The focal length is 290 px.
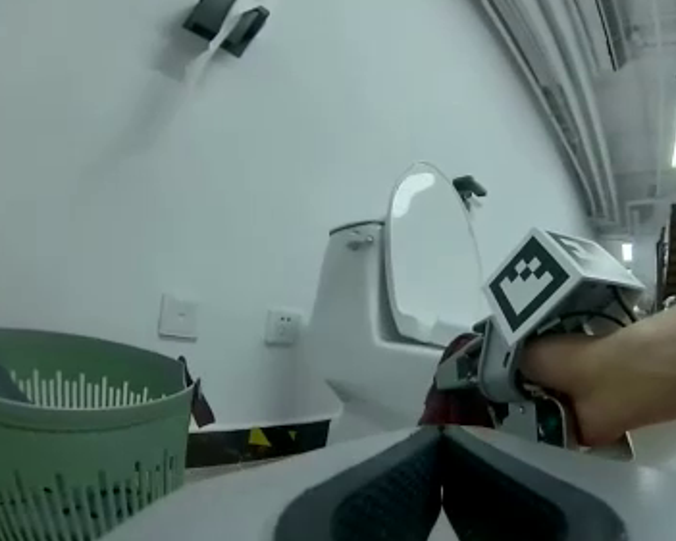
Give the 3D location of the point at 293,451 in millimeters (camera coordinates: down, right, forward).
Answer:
(507, -151, 776)

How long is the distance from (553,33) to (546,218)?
1.47 m

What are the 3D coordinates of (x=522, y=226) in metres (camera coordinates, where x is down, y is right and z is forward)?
(-0.325, 1.232, 1.703)

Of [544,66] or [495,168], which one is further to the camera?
[544,66]

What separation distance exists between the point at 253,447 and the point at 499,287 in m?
0.78

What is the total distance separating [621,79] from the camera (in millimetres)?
1572

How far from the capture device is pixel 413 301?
0.52 m

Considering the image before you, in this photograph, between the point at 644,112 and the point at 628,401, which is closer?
the point at 628,401

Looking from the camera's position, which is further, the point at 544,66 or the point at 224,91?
the point at 544,66

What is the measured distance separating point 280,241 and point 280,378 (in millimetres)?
359

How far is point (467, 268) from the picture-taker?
2.240ft

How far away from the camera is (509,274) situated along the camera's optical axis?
0.18 meters

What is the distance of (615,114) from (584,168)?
741 mm

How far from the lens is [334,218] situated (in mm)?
884

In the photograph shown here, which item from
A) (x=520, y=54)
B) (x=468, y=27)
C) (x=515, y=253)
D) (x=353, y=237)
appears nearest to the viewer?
(x=515, y=253)

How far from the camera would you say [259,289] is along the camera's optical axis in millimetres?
761

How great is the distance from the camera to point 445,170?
3.923 ft

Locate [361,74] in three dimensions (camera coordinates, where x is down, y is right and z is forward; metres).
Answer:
(-0.677, 0.043, 0.924)

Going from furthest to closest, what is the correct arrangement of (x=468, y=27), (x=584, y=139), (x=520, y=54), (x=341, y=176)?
(x=584, y=139) → (x=520, y=54) → (x=468, y=27) → (x=341, y=176)

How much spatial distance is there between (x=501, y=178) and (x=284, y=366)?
1556 mm

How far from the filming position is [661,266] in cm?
270.3

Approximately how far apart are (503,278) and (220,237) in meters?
0.67

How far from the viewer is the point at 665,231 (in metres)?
2.63
